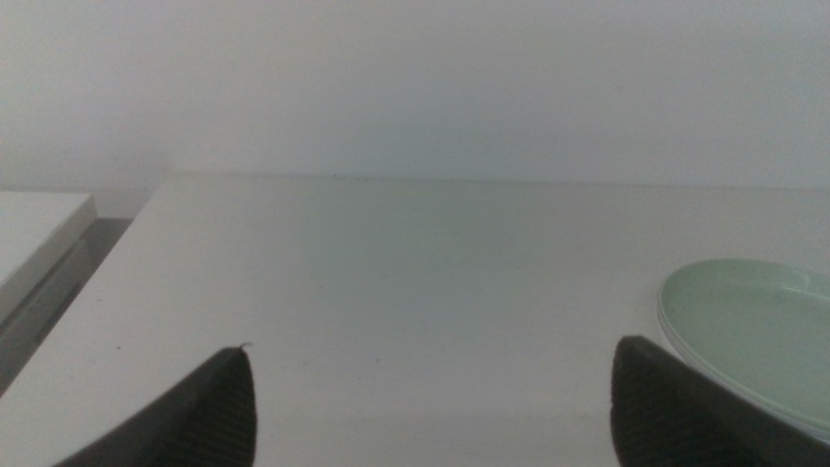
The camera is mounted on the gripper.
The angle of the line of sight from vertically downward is 61 degrees.
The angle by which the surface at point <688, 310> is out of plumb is 88 degrees.
